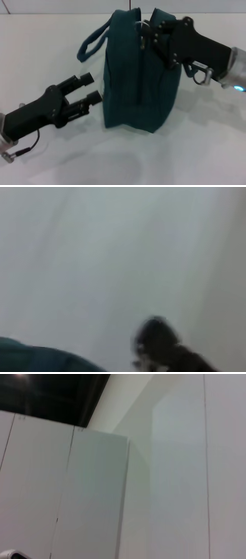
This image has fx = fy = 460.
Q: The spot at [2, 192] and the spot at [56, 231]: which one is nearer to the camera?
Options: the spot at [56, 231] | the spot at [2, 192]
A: the spot at [2, 192]
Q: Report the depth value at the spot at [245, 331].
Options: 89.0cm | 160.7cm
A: 160.7cm
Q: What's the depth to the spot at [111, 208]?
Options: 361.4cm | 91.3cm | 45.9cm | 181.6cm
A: 91.3cm
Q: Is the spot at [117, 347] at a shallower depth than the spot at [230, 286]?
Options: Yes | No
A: Yes
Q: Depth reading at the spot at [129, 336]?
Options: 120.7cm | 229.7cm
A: 120.7cm
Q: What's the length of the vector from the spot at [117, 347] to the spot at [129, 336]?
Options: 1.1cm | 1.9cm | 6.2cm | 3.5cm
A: 6.2cm
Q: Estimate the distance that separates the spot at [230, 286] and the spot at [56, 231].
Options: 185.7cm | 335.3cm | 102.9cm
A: 102.9cm
